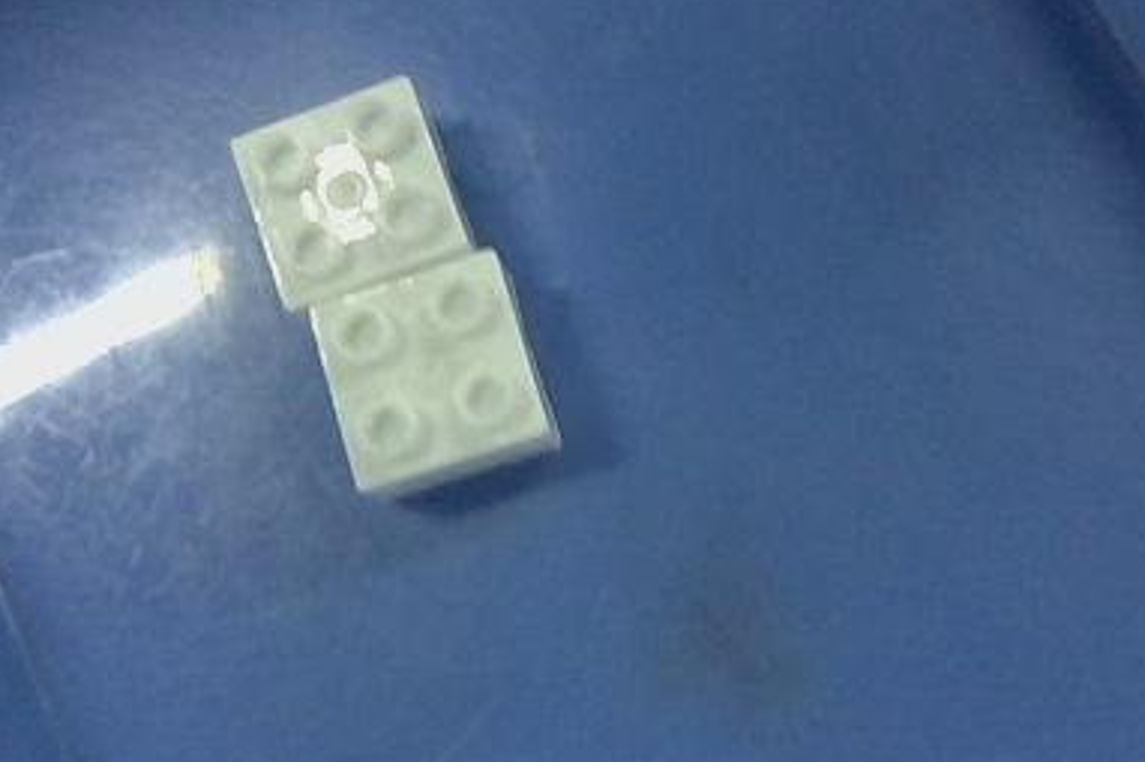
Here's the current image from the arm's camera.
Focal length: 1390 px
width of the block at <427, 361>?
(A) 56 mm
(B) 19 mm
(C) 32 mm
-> (C)
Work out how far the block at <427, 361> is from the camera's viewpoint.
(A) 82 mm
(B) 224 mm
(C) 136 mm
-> (B)
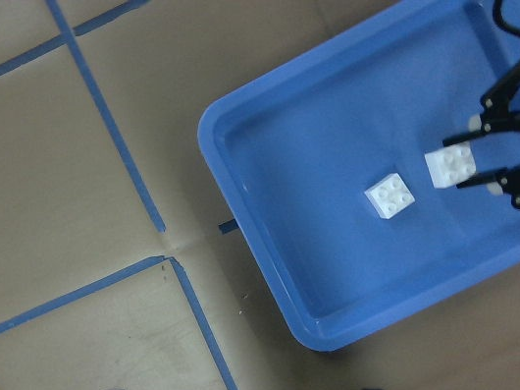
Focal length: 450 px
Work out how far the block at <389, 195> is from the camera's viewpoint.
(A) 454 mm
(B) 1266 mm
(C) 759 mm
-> (A)
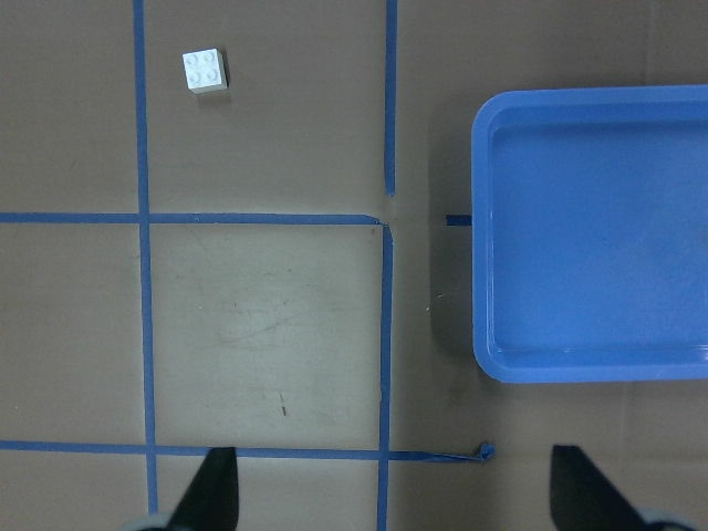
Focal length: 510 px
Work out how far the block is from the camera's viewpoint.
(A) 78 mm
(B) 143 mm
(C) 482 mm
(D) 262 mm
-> (C)
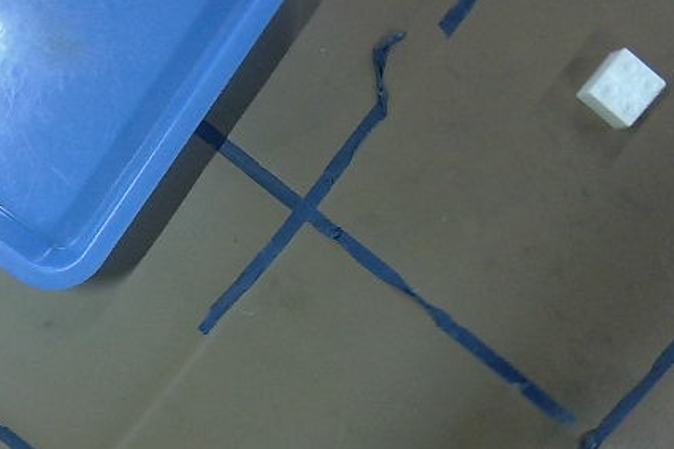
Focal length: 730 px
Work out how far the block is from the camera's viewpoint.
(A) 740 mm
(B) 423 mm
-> (B)
